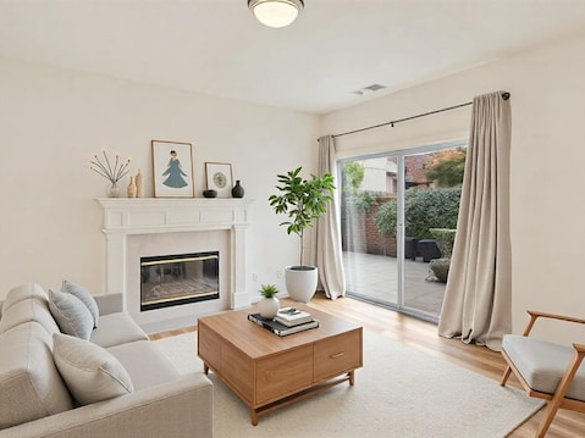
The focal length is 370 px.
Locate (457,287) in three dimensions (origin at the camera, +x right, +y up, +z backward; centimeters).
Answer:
(174, -72, -382)

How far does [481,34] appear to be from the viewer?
2969mm

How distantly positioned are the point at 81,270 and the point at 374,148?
12.2 feet

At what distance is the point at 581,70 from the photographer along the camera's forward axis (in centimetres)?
290

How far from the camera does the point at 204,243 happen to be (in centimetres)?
470

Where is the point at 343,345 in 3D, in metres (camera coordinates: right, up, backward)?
(0.38, -0.92, -2.68)

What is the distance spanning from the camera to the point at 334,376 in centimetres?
261

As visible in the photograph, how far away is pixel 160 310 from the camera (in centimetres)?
440

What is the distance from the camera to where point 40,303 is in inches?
94.4

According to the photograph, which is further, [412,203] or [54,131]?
[412,203]

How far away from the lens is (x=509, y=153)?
3.39m

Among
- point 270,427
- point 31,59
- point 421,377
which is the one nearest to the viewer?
point 270,427

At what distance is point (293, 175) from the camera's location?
15.6 feet

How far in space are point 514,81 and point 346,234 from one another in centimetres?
293

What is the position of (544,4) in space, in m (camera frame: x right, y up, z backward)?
(1.75, 1.50, -2.51)

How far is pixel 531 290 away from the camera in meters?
3.25

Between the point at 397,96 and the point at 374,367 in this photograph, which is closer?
the point at 374,367

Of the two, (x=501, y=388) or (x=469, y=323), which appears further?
(x=469, y=323)

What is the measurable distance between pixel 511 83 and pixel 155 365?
12.2 ft

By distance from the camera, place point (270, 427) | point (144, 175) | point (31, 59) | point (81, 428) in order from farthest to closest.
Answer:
point (144, 175) → point (31, 59) → point (270, 427) → point (81, 428)

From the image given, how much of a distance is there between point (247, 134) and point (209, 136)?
55 centimetres

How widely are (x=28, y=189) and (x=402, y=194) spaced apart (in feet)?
13.3

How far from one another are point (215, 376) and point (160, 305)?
1739 mm
